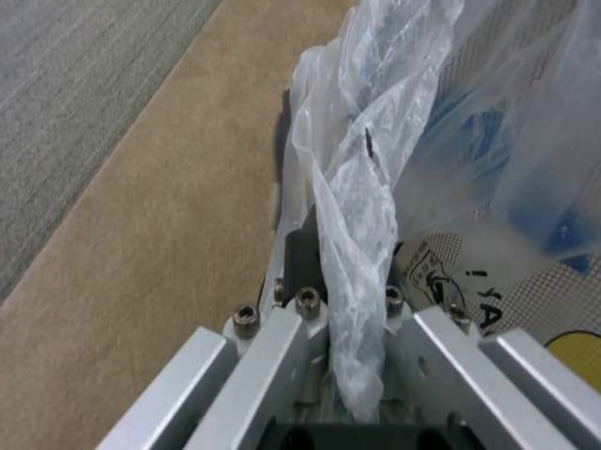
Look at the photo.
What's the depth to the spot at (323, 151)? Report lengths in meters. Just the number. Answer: 0.13
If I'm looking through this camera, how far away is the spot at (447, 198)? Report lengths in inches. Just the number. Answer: 9
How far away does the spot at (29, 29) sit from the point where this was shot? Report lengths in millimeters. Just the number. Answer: 676
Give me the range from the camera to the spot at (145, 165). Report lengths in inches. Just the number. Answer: 21
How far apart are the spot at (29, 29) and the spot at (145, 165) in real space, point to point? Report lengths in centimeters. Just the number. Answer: 45
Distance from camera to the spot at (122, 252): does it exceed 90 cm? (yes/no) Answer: no
